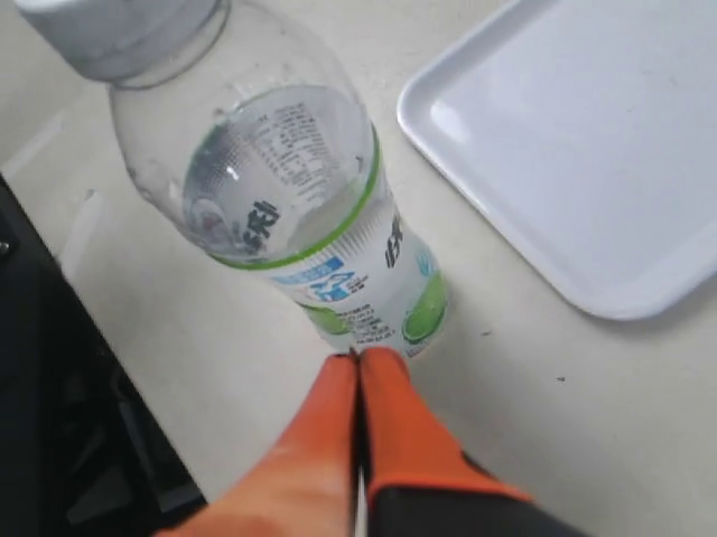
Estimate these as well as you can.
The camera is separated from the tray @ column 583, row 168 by 30 cm.
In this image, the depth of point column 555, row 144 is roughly 31 cm.
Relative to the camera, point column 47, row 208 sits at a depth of 43 cm.
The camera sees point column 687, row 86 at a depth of 30 cm.
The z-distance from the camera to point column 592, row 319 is 27 cm.
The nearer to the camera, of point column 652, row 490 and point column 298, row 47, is point column 298, row 47.
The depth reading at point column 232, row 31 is 13 cm.
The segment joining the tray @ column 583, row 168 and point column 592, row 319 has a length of 8 cm.
